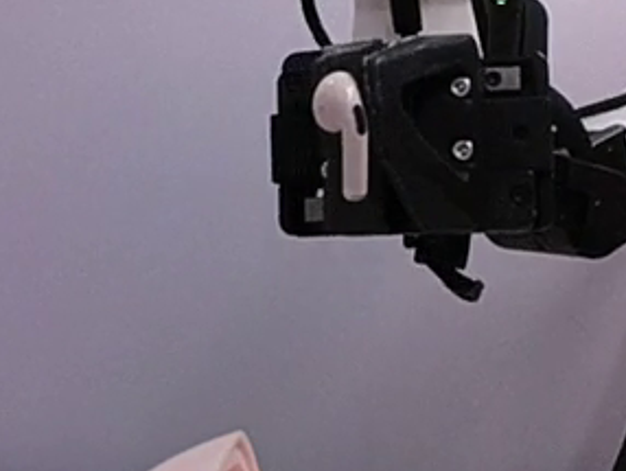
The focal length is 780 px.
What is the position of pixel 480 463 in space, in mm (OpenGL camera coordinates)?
(167, -224, -732)

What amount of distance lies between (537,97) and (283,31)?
0.51m

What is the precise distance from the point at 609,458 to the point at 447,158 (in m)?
0.57

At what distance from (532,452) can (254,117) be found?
427mm

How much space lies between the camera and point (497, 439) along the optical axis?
0.73 metres

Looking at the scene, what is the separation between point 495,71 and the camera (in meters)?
0.27

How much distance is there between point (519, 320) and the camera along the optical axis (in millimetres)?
712

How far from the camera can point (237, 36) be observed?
0.74 meters

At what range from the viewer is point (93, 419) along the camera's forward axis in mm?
822

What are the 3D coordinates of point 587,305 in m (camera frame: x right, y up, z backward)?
(0.259, -0.062, -0.697)

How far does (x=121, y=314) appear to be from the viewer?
0.80 m

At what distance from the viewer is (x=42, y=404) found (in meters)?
0.83

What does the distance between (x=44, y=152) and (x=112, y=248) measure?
5.20 inches

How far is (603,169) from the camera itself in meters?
0.38

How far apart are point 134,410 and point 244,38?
0.41 meters

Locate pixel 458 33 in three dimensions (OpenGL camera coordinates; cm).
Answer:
(5.4, 7.6, -28.1)

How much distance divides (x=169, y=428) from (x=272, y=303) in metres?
0.18

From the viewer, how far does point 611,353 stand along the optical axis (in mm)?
696
